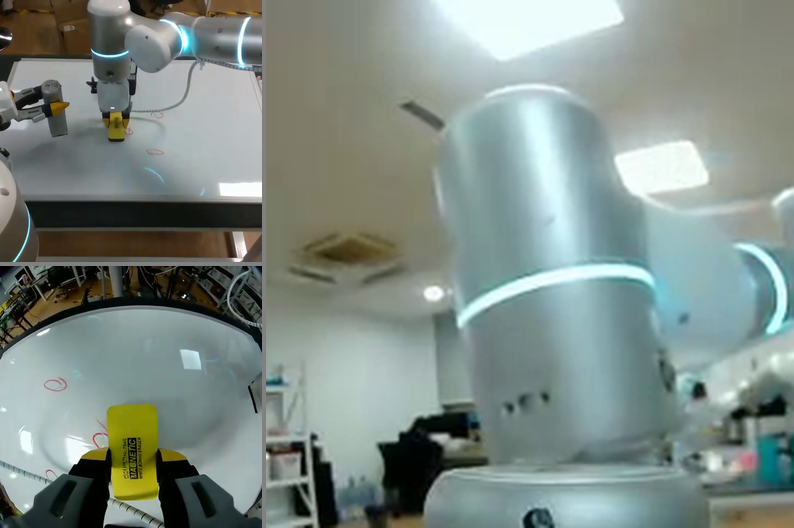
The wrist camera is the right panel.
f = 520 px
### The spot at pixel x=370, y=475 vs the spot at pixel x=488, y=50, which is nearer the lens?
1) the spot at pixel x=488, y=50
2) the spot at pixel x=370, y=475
1

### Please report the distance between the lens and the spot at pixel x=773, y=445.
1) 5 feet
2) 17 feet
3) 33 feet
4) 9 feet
1

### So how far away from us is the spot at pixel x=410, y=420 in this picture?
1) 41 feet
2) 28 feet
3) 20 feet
3

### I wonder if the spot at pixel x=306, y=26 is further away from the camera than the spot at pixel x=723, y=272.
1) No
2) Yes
2

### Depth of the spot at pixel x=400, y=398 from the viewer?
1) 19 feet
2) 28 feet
1

